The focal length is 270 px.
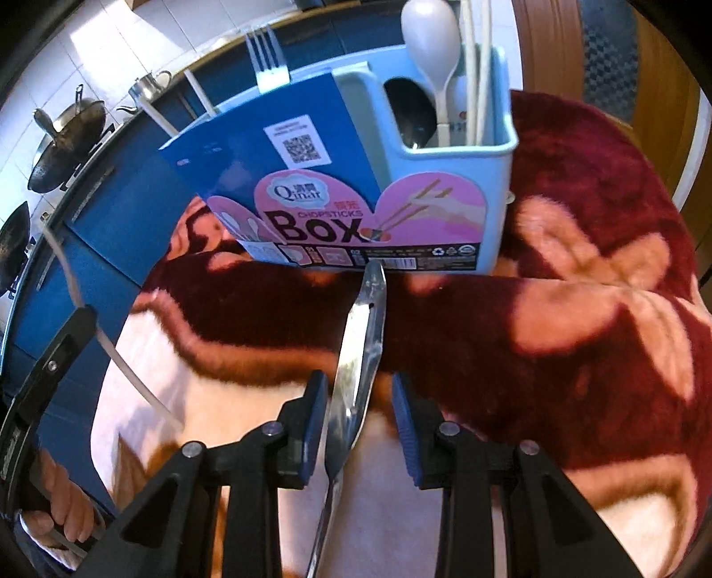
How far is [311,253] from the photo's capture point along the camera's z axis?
6.42 inches

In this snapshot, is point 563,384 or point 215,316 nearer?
point 563,384

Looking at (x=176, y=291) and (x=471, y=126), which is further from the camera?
(x=176, y=291)

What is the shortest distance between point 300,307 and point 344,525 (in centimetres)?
12.6

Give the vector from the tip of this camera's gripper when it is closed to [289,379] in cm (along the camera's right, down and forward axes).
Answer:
(-3.8, 0.3, 1.5)

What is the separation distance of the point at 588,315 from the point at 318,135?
0.152 m

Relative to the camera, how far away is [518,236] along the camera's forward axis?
0.159m

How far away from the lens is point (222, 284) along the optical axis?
0.660ft

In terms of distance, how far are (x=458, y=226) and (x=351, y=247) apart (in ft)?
0.191

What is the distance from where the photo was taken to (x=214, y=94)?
16.17 inches

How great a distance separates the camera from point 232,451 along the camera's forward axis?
7.2 centimetres

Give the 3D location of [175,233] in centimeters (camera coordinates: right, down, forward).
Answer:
(-25.0, -10.4, 30.7)

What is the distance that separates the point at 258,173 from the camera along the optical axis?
10.8 centimetres

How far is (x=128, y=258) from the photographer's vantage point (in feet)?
1.566

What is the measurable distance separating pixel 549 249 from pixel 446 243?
0.088 m

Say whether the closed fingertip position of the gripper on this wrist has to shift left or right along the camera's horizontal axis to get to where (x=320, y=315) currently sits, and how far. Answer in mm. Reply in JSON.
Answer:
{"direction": "left", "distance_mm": 22}

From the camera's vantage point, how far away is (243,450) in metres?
0.068

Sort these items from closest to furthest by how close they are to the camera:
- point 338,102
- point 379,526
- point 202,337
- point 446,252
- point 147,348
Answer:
1. point 338,102
2. point 379,526
3. point 446,252
4. point 202,337
5. point 147,348

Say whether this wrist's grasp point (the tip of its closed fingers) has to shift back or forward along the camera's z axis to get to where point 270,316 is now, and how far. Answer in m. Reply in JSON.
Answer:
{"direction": "forward", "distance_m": 0.040}

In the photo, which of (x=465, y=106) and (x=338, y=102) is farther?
(x=465, y=106)

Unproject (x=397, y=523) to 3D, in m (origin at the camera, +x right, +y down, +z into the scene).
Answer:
(0.018, 0.097, 0.094)

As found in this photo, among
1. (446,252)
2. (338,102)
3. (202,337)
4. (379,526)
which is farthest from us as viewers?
(202,337)

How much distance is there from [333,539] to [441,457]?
0.263ft

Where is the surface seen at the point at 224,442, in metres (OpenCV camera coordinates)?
(-0.081, 0.082, 0.138)

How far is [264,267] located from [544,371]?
0.191 m

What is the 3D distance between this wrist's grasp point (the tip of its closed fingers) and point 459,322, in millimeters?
59

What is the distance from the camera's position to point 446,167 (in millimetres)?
91
